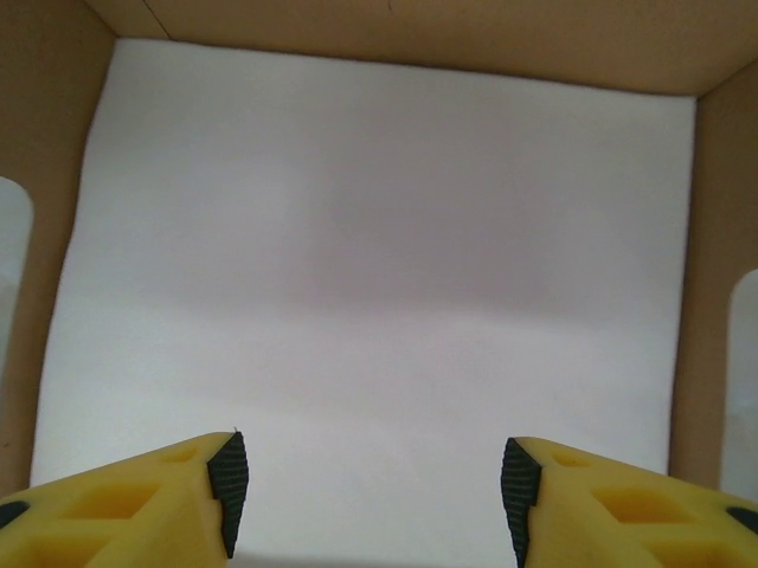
Distance the end effector must still advance to draw even with the cardboard box at <46, 176>? (Unit: cm) Roughly is fine. Say it as you would aloud.
=> Seven centimetres
To get the tool pointing straight at the cardboard box at <46, 176>, which way do I go and by how much? (Unit: cm) Roughly is fine. Say it as you would aloud.
=> Ten centimetres left and four centimetres up
